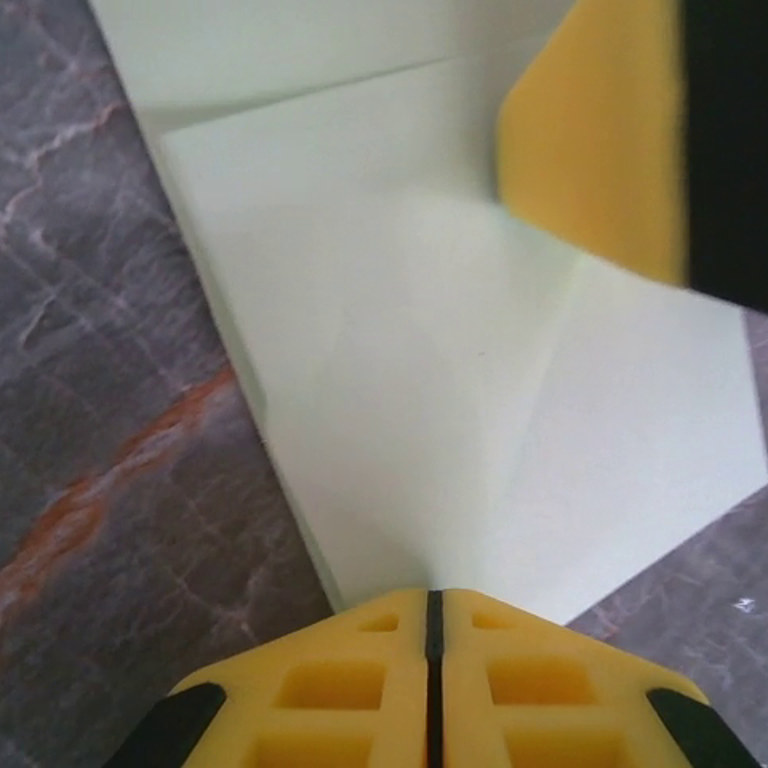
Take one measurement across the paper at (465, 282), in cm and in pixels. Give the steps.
Actual size ~ 9.3 cm
Opposite edges: (385, 77), (590, 602)
Apparent size = sqrt((590 - 385)**2 + (602 - 77)**2) = 564 px
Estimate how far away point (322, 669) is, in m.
0.07
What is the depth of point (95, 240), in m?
0.07
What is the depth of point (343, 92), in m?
0.08
